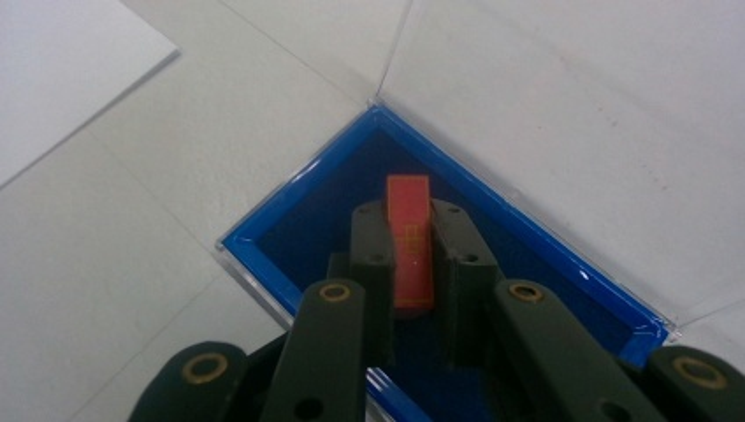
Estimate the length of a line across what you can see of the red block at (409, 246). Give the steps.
Real size ≈ 3.7 cm
Endpoints: (407, 176), (412, 314)
Size in the image = √((412 − 407)² + (314 − 176)²) = 138 px
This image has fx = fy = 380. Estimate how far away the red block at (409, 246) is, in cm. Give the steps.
Distance = focal length × real size / size in the image = 380 × 3.7 / 138 = 10.2 cm
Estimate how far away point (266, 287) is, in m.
0.130
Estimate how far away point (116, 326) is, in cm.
14.1
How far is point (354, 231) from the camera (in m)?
0.091
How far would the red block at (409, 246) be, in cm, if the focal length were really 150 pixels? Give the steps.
Distance = focal length × real size / size in the image = 150 × 3.7 / 138 = 4.0 cm
